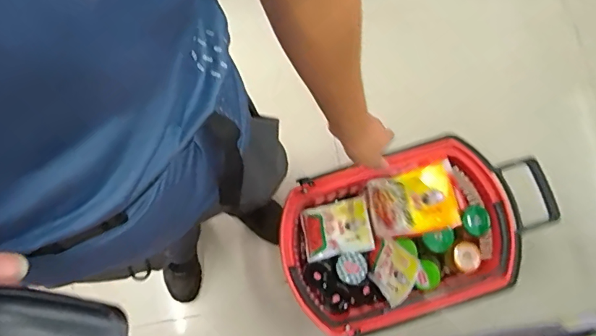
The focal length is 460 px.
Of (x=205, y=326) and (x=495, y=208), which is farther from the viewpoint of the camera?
(x=205, y=326)

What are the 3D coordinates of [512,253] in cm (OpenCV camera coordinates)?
(42.7, 17.1, 92.2)

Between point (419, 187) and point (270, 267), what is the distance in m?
0.549

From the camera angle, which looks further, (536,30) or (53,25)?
(536,30)

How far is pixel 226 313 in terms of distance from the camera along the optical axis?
120.6 cm

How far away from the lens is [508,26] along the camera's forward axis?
1644 mm

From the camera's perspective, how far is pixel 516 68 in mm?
1723

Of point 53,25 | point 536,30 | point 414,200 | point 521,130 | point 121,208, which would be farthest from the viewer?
point 521,130

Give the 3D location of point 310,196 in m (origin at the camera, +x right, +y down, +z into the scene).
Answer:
(0.029, 0.064, 1.045)

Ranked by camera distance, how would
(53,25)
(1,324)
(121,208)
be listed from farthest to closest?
(121,208), (1,324), (53,25)

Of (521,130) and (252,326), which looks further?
(521,130)

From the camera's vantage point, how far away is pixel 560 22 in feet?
5.009

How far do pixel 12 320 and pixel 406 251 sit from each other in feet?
2.535

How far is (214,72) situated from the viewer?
36.6 centimetres

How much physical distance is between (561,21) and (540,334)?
102.1 cm

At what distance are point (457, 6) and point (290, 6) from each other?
1585 millimetres

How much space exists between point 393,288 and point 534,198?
1.138ft

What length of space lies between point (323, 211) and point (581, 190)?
125.8cm

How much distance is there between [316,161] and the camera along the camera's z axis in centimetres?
111.0

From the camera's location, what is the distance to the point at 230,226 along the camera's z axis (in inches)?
50.58

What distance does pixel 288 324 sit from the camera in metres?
1.170

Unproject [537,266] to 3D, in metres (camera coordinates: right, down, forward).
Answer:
(0.631, 0.259, 1.224)

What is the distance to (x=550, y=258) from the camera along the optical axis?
4.044 feet
